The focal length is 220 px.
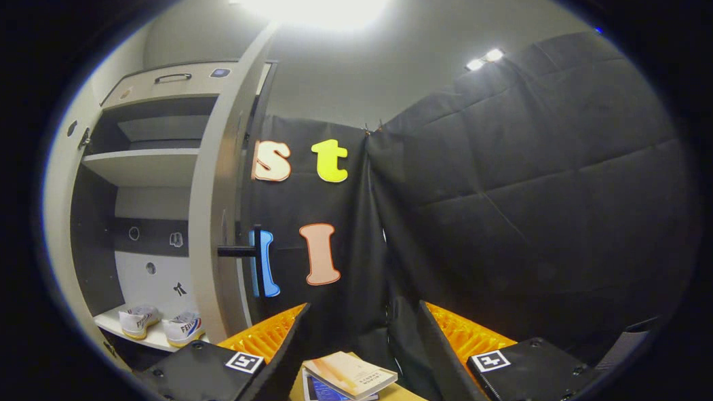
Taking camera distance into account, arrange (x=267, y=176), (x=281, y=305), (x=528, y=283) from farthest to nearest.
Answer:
(x=267, y=176) > (x=281, y=305) > (x=528, y=283)

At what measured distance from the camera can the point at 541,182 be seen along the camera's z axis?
406 mm

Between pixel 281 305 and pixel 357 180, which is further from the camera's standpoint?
pixel 357 180

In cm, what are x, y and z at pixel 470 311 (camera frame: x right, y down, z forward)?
(38.8, 42.2, 57.2)

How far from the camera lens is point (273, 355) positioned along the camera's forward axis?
2.80 inches

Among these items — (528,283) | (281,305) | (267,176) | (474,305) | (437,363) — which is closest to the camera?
(437,363)

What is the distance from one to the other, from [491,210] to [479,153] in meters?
0.21

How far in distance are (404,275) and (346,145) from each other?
2.741ft

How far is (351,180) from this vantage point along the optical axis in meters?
1.14

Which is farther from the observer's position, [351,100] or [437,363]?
[351,100]

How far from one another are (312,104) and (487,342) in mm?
1334

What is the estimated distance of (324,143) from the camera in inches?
44.78

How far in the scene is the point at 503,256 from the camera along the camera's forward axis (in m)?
0.49

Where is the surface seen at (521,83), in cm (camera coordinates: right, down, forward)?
(49.0, -42.1, 41.7)

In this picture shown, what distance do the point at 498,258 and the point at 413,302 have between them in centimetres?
49.7

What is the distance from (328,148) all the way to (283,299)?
34.47 inches

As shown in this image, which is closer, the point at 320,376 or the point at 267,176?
the point at 320,376

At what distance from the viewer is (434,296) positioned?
743 millimetres

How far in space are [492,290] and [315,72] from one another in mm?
1548

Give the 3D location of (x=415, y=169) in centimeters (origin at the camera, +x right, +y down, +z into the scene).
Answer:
(24.2, -14.8, 86.4)

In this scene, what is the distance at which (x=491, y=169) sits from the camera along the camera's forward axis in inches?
21.68

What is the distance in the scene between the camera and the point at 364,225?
3.486 ft

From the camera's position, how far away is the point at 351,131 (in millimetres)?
1240
